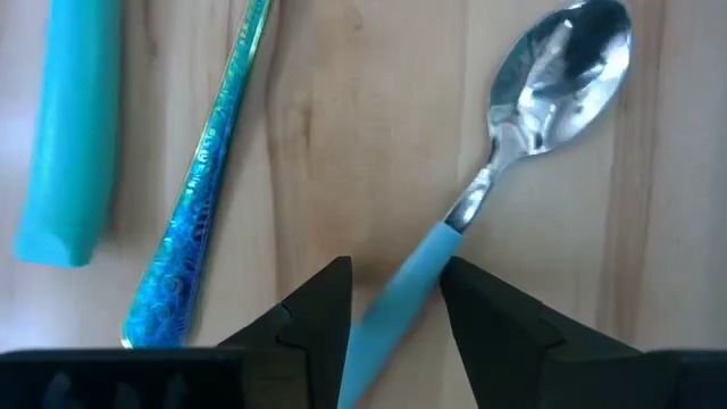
distance from camera to pixel (294, 74), in cm? Leave out the unit. 10.1
From where this photo was taken, how far away is pixel (604, 180), in cm? Leave out the unit. 10.1
What depth would a depth sensor at the camera report for pixel (523, 76), in cm? Leave out the unit. 9.7
